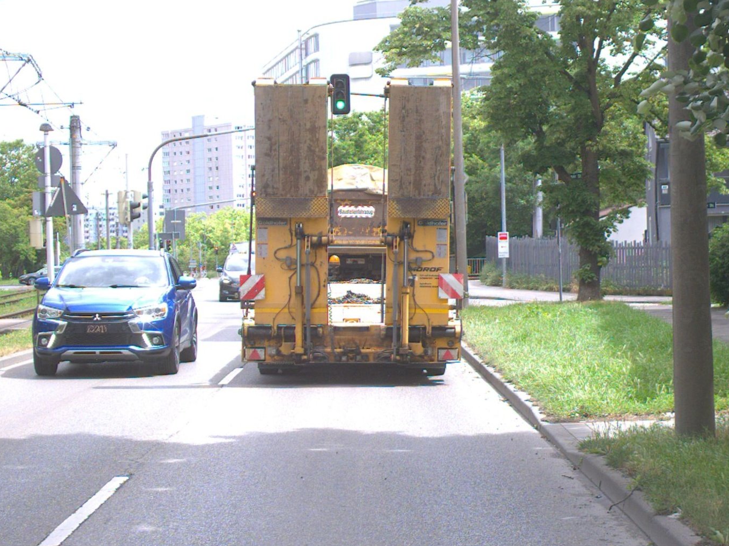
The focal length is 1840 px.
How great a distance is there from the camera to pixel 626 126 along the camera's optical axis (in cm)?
4343

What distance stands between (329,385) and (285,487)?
8914 mm

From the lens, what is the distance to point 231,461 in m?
13.6

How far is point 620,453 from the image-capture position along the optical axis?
1246 centimetres

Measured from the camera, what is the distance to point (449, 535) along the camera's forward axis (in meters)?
10.1

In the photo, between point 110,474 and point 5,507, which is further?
point 110,474

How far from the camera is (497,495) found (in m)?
11.6

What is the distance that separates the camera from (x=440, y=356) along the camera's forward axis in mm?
20653

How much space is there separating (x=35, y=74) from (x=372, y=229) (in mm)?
22415

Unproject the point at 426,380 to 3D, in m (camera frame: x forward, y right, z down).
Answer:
(22.05, 0.75, 1.29)

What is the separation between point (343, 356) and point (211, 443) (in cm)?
593

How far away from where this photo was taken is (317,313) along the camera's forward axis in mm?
20633

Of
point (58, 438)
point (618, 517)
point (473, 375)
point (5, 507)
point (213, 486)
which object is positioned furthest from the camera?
point (473, 375)

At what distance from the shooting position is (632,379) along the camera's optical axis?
57.7ft

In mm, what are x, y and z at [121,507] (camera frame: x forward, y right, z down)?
(11110, -1467, 1407)

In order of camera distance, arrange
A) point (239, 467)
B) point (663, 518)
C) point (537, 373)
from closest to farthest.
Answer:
1. point (663, 518)
2. point (239, 467)
3. point (537, 373)

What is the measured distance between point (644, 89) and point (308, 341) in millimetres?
25079

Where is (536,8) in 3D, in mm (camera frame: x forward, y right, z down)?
(43607, 4075, -6247)

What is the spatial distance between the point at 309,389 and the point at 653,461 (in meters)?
9.76

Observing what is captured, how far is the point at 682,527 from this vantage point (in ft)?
30.8

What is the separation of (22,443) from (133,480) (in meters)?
2.83

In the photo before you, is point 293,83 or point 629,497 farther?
point 293,83

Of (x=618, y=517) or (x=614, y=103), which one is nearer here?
(x=618, y=517)
